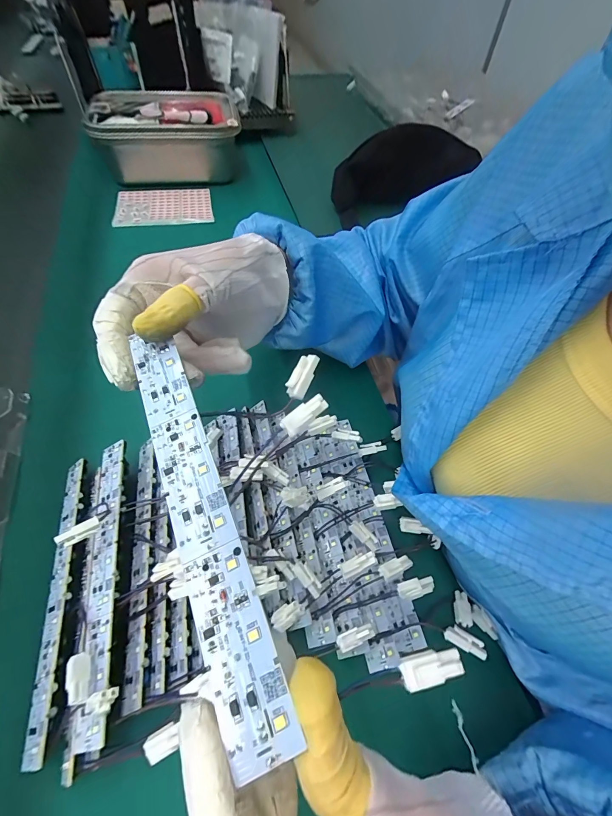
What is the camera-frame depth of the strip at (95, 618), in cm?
23.9
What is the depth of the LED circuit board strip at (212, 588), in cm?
14.1
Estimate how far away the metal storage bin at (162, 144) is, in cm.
60.8
